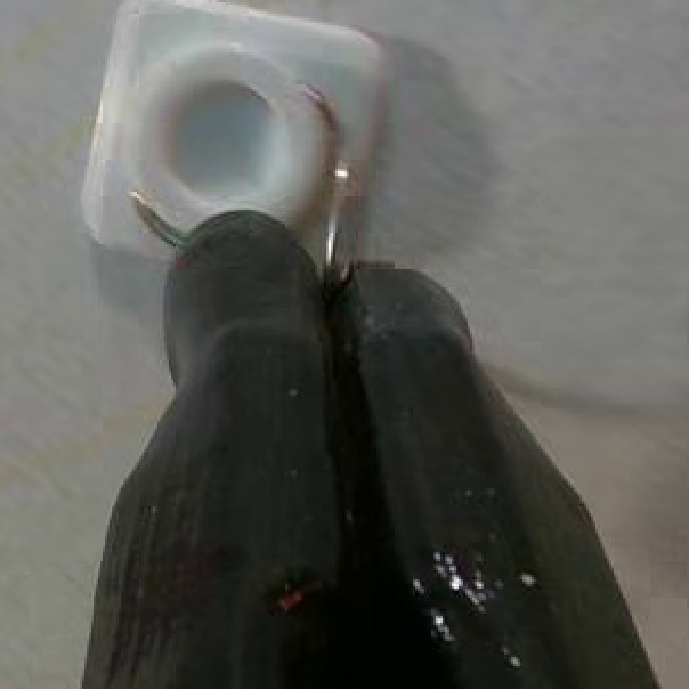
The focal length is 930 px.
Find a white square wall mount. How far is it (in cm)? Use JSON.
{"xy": [236, 108], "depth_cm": 14.4}
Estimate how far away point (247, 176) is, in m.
0.14
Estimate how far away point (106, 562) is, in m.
0.07
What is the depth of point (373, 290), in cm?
8.8
